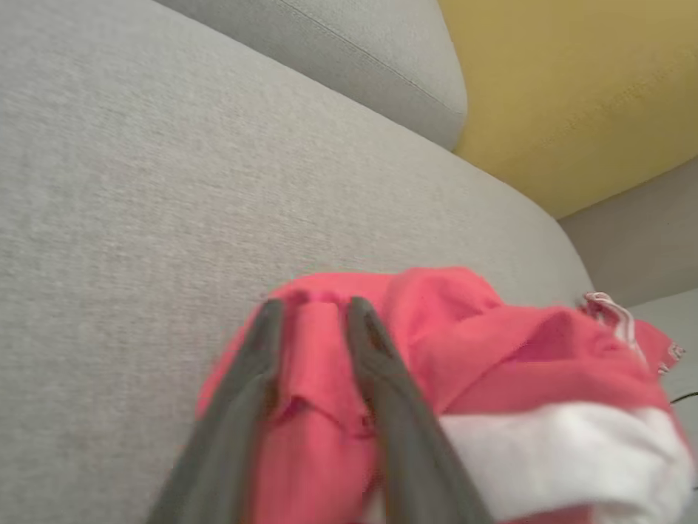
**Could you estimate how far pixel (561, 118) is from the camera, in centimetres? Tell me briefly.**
Pixel (561, 118) is at a depth of 57.8 cm.

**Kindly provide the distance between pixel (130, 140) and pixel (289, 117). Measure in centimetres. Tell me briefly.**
The distance from pixel (130, 140) to pixel (289, 117) is 10.9 cm.

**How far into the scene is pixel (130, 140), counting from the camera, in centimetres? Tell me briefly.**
Seen from the camera, pixel (130, 140) lies at a depth of 15.1 cm.

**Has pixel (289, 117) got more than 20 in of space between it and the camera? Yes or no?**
No.

